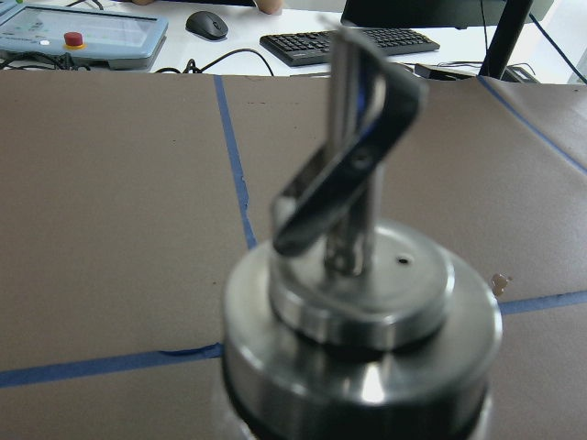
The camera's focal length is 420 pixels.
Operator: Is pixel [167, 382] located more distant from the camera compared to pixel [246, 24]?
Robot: no
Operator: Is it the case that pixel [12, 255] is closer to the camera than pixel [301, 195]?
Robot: no
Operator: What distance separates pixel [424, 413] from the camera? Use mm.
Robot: The depth is 130mm.
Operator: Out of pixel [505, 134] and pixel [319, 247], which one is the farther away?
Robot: Pixel [505, 134], I'd say.
